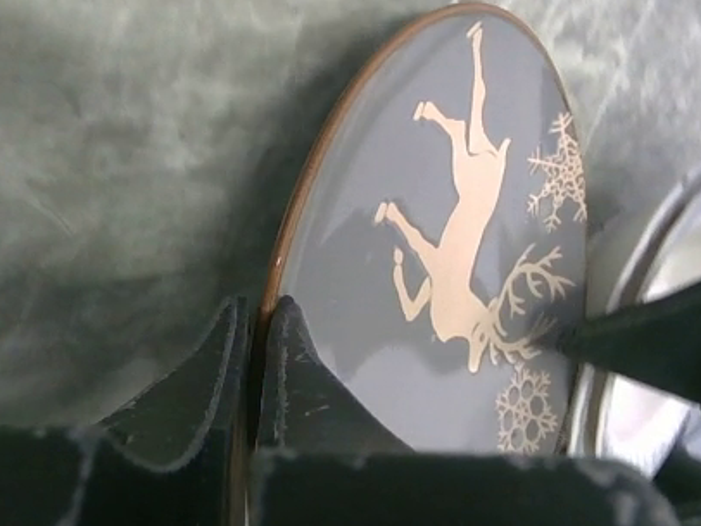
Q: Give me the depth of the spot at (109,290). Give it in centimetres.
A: 15.8 centimetres
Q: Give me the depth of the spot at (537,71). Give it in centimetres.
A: 25.6 centimetres
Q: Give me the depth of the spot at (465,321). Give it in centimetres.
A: 25.8 centimetres
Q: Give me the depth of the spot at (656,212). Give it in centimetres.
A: 30.2 centimetres
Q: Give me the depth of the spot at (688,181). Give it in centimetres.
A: 31.7 centimetres
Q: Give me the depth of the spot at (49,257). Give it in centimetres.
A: 14.4 centimetres
